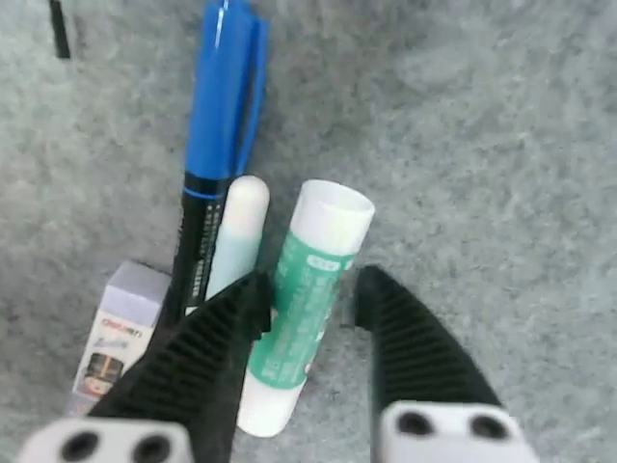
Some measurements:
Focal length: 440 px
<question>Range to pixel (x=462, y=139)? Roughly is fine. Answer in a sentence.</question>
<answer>From the lens, pixel (x=462, y=139) is about 11cm away.</answer>
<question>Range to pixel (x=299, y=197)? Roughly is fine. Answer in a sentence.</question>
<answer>From the lens, pixel (x=299, y=197) is about 11cm away.</answer>
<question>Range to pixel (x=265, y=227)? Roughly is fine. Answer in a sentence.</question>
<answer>From the lens, pixel (x=265, y=227) is about 12cm away.</answer>
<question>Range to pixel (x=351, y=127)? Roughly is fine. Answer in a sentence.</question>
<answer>From the lens, pixel (x=351, y=127) is about 11cm away.</answer>
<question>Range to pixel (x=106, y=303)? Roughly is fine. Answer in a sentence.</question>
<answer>From the lens, pixel (x=106, y=303) is about 12cm away.</answer>
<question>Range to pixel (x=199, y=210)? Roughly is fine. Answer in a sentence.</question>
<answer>From the lens, pixel (x=199, y=210) is about 11cm away.</answer>
